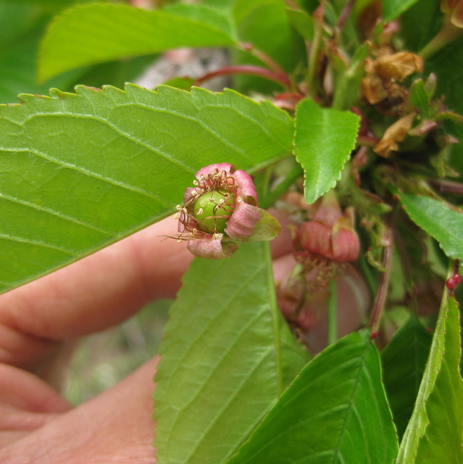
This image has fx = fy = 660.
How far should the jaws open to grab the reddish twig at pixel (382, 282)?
Roughly 0.2 centimeters
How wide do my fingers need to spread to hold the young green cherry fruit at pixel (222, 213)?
Roughly 1.4 centimeters
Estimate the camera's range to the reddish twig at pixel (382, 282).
Roughly 11.5 centimeters
